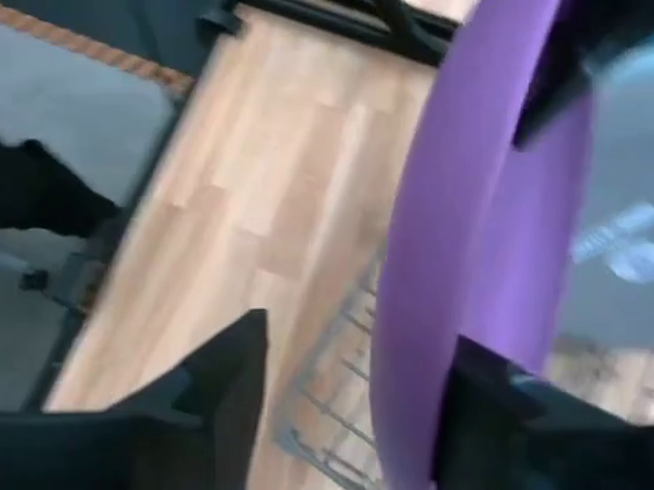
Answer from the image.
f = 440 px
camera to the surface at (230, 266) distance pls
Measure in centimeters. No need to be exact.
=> I'd estimate 45 centimeters.
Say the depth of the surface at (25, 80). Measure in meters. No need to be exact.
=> 1.30 meters.
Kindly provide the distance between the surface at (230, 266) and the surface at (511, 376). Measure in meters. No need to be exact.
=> Straight line: 0.40 meters.
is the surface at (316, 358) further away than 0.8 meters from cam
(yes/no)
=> no
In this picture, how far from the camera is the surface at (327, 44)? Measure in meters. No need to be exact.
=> Estimated at 0.57 meters.
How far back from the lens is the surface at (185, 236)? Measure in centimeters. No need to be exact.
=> The camera is 45 centimeters from the surface at (185, 236).
